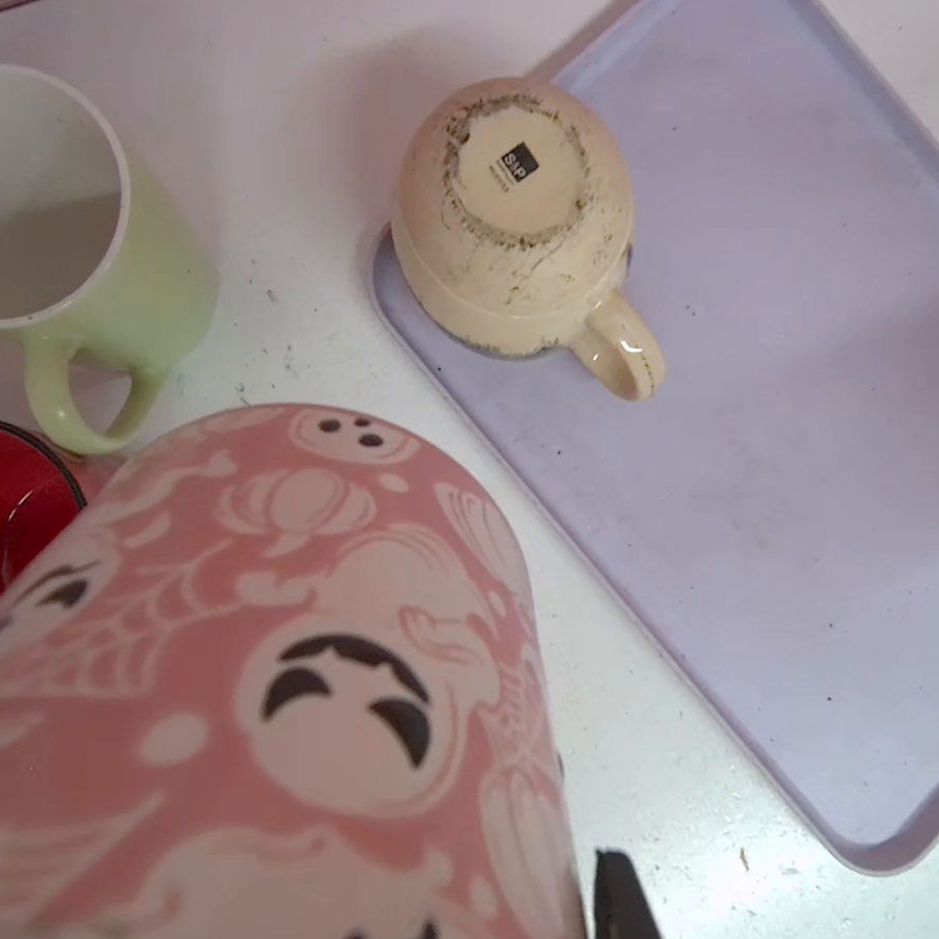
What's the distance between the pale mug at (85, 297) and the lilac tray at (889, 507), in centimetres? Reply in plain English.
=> approx 35.2cm
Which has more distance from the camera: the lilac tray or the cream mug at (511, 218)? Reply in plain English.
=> The lilac tray lies farther out.
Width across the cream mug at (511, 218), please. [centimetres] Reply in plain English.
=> 9.2cm wide.
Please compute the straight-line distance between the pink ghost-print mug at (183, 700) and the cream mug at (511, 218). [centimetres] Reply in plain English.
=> It's about 22.7cm.
